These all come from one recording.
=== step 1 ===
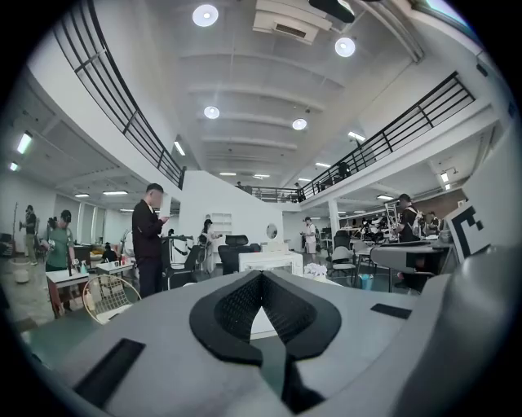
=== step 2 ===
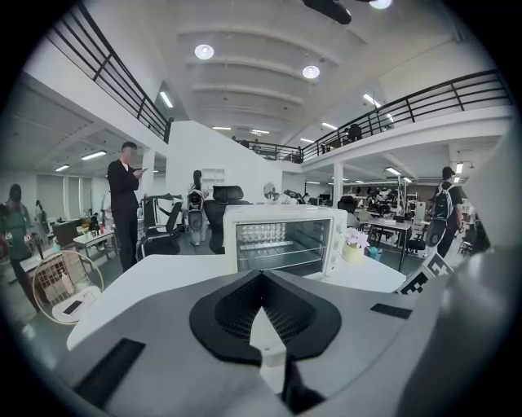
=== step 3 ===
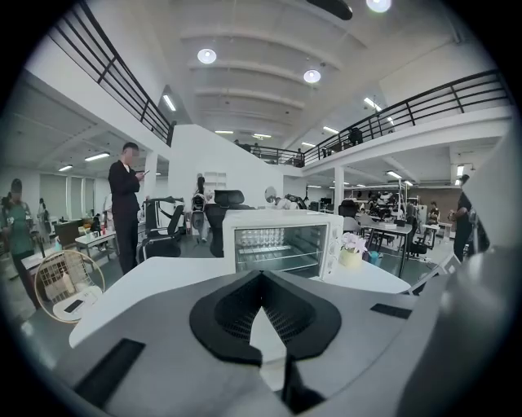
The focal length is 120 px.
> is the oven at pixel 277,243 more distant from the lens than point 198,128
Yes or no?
no
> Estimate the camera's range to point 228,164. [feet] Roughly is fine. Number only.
13
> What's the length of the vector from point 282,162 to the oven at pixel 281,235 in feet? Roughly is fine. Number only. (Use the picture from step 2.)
19
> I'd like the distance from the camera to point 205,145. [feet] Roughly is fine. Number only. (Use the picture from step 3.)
12
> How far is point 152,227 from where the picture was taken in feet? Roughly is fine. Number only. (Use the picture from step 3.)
8
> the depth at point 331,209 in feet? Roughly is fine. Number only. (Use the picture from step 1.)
15
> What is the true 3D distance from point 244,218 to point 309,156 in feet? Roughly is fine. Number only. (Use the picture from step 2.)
24
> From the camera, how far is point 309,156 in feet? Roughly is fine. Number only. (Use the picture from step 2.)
21
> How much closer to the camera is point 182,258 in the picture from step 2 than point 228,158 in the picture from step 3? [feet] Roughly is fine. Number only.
11
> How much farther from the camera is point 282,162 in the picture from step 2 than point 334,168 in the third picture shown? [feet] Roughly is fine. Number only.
6
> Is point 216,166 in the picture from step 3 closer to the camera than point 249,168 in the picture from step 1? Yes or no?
yes
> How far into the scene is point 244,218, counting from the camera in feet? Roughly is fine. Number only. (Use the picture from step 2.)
1
